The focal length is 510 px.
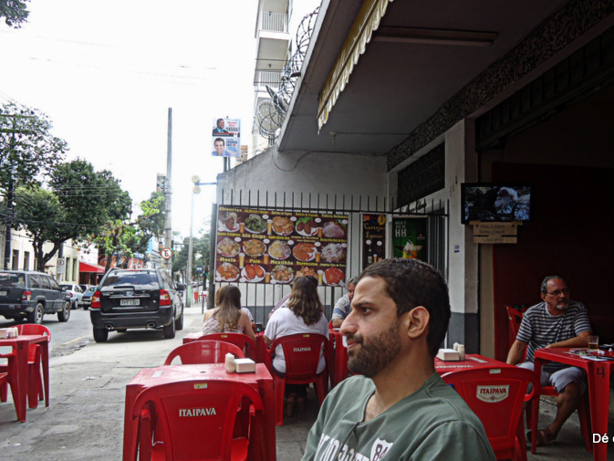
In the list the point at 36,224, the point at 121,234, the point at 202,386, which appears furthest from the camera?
the point at 121,234

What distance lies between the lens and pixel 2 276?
1568 cm

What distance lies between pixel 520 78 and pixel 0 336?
20.2 ft

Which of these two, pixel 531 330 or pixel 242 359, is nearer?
pixel 242 359

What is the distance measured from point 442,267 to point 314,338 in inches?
139

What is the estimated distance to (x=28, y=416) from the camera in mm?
5130

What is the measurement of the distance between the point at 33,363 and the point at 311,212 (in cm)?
461

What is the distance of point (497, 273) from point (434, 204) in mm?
1713

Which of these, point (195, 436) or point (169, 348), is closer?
point (195, 436)

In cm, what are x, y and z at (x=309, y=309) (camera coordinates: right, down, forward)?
(3, 77, 504)

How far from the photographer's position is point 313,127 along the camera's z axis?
881cm

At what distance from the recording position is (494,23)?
512 cm

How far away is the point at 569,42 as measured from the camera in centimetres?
482

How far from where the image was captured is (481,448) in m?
1.17

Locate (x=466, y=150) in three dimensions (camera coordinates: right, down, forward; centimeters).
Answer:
(221, -111, 706)

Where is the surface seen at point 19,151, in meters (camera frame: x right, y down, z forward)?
(-12.14, -3.32, 21.65)

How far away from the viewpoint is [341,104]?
7408 mm

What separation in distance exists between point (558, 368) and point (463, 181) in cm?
323

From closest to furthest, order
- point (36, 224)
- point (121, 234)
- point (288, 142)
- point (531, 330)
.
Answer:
point (531, 330), point (288, 142), point (36, 224), point (121, 234)

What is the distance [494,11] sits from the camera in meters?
4.86

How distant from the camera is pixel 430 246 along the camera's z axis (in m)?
7.78

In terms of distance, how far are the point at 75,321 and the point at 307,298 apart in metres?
16.4

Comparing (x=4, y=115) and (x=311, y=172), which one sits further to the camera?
(x=4, y=115)
